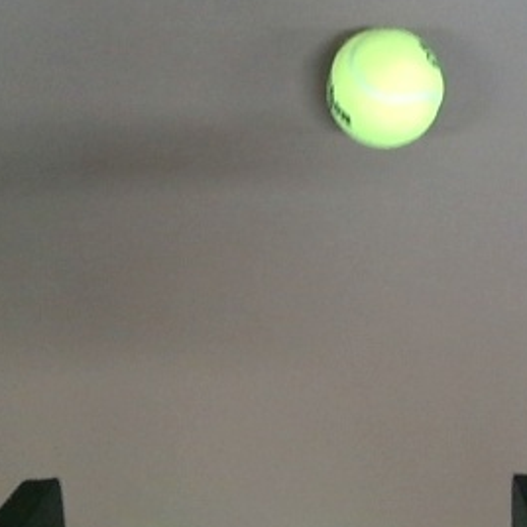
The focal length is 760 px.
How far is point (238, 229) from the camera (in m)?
0.520
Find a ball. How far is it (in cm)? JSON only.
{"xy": [384, 93], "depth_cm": 42.7}
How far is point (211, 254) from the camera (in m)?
0.527
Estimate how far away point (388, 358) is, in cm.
56.5
